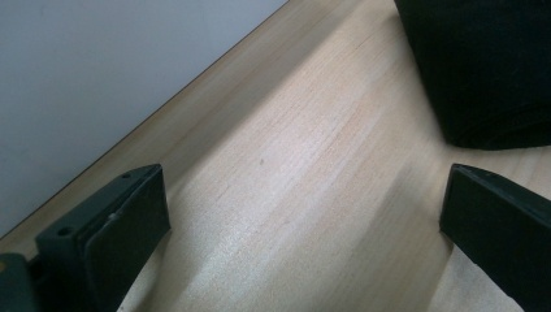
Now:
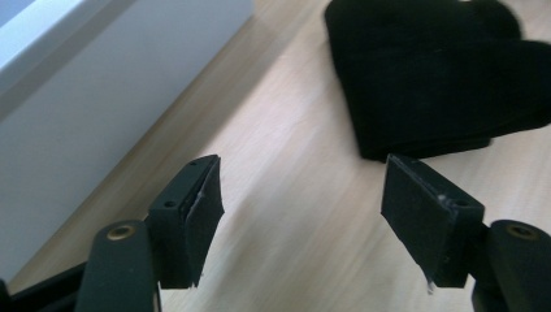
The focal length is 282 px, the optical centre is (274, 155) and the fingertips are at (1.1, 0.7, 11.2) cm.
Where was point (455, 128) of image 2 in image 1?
out of view
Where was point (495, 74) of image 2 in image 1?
out of view
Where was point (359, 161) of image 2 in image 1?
[444, 150]
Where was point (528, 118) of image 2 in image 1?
out of view
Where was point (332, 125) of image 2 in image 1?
[403, 106]
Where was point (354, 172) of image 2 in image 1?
[438, 162]
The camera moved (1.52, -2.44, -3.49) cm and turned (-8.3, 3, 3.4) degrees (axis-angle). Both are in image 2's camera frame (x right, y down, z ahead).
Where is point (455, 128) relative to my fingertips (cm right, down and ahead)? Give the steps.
Match in image 1: out of view, so can't triangulate
Estimated depth ≈ 11.9 cm
Right of the camera = (x - centre x) × depth / focal length = (455 - 274) × 11.9 / 282 = 7.6 cm
Down from the camera = (y - centre y) × depth / focal length = (128 - 155) × 11.9 / 282 = -1.1 cm
From the fingertips = (right, down, depth) - fingertips = (7.6, -1.1, 11.9) - (1.1, 0.7, 11.2) = (6.5, -1.8, 0.7) cm
Between the fingers? no
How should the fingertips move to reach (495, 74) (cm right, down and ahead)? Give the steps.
Match in image 1: out of view, so can't triangulate
Estimated depth ≈ 12.0 cm
Right of the camera = (x - centre x) × depth / focal length = (495 - 274) × 12.0 / 282 = 9.4 cm
Down from the camera = (y - centre y) × depth / focal length = (74 - 155) × 12.0 / 282 = -3.4 cm
From the fingertips = (right, down, depth) - fingertips = (9.4, -3.4, 12.0) - (1.1, 0.7, 11.2) = (8.3, -4.1, 0.8) cm
Between the fingers? no
